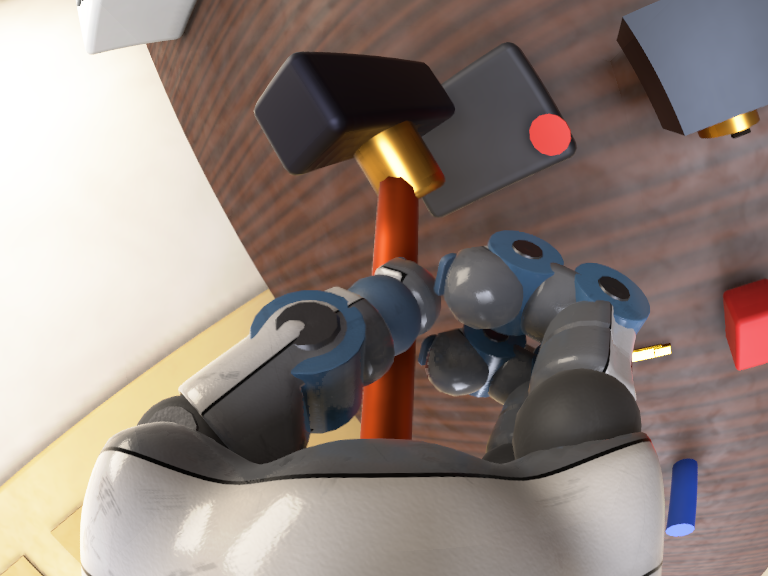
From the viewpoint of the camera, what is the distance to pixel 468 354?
0.094m

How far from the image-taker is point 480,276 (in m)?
0.075

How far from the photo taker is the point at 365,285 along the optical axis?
89 millimetres

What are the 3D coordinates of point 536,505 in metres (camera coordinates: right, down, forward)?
(0.019, 0.027, 0.032)

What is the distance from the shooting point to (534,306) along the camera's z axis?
7.6cm

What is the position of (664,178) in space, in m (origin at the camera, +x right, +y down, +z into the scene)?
(0.208, -0.081, 0.177)

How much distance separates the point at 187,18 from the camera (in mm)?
351

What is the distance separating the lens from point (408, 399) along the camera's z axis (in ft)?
0.348

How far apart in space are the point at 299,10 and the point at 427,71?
0.245 metres

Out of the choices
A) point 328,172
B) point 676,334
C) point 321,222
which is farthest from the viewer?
point 321,222

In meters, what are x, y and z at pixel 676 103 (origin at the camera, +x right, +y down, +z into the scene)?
(0.129, -0.081, 0.091)

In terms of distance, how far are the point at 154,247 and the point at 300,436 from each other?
0.736m

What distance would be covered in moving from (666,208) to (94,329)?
85.0 centimetres

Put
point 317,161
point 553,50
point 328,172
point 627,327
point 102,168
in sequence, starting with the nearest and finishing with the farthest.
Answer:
point 627,327 → point 317,161 → point 553,50 → point 328,172 → point 102,168

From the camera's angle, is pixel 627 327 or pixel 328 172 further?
pixel 328 172

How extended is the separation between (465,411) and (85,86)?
1.121 meters

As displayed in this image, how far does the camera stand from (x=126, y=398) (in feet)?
1.516

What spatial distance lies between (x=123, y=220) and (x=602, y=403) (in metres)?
0.811

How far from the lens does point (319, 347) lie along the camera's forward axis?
0.221 ft

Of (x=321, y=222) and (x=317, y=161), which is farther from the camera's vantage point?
(x=321, y=222)

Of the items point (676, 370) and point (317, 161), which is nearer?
point (317, 161)

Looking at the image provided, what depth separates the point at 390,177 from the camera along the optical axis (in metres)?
0.137

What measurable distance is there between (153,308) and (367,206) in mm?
527
